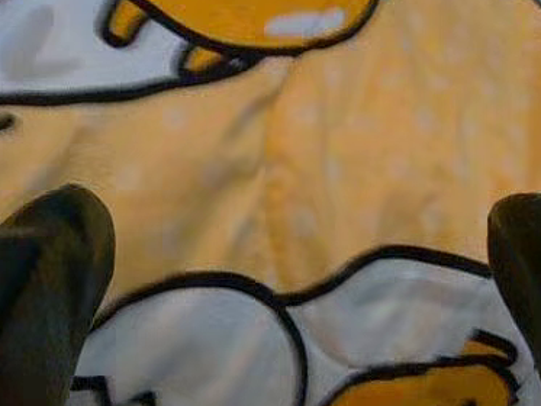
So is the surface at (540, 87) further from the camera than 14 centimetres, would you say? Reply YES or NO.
YES

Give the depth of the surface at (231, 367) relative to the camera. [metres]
approx. 0.22 metres

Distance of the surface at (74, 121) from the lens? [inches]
approx. 7 inches

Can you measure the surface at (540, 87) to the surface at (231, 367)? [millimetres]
approx. 217 millimetres

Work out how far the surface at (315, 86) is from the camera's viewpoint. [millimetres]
approx. 240 millimetres

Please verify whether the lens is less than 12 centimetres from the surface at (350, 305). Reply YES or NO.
NO

